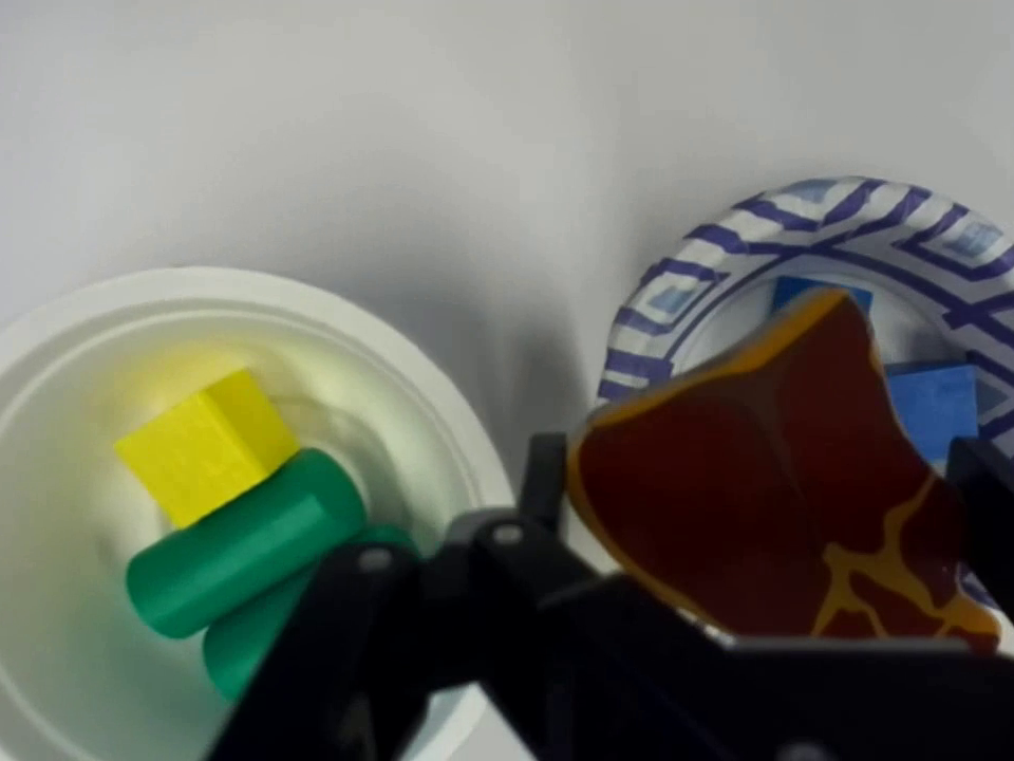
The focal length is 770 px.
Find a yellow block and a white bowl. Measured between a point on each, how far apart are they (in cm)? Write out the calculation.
Yellow block: pixel (207, 450), depth ≈ 21.1 cm
White bowl: pixel (61, 685), depth ≈ 21.4 cm
Gap across the image ≈ 7.7 cm
Depth gap = 21.4 − 21.1 = 0.3 cm
Distance = √(gap across the image² + depth gap²) = √(7.7² + 0.3²) = 7.7 cm
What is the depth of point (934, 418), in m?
0.243
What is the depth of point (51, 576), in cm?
21.8
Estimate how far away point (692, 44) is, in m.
0.249
